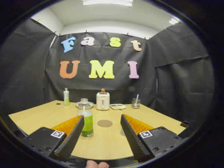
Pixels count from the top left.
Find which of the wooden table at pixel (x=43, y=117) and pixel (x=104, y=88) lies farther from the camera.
pixel (x=104, y=88)

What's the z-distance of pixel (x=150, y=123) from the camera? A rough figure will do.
35 cm

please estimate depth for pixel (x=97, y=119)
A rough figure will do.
44 cm

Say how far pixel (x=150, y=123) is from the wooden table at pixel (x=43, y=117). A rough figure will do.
69 cm

